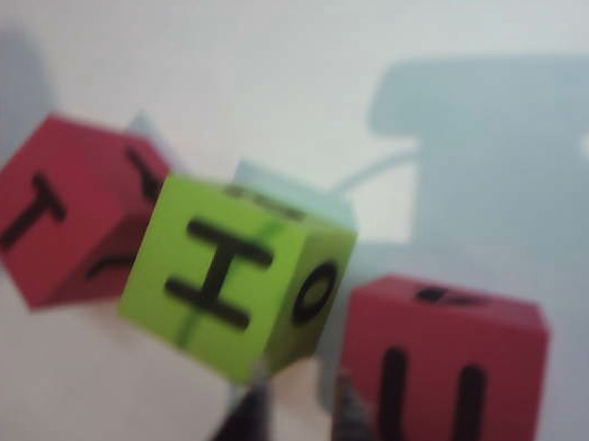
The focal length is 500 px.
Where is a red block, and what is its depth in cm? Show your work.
Pixel: (446, 360)
Edges: (341, 358), (541, 387)
Apparent size = √((541 − 341)² + (387 − 358)²) = 202 px
Real size ≈ 5.1 cm
Distance from the camera = focal length × real size ÷ apparent size = 500 × 5.1 ÷ 202 = 12.6 cm
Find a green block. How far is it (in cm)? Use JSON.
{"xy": [236, 274], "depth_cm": 15.0}
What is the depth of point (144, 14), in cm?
23.2
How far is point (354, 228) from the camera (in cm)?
19.2
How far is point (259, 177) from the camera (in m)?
0.206
